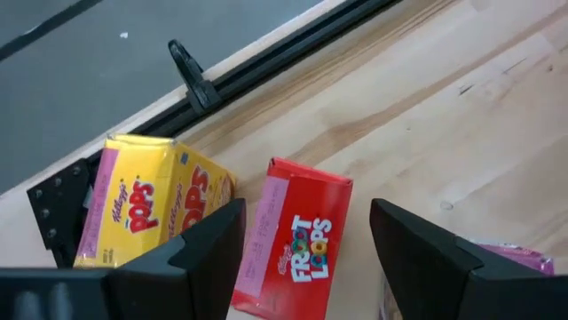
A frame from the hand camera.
A vertical line starts at the photo's centre and slides sideways. To cross the yellow cereal box at [162, 187] before reaching a side edge, which way should it slide, left or right?
Left.
After turning this image 90 degrees to the right, is the yellow cereal box at [162, 187] in the top or bottom half?
Top.
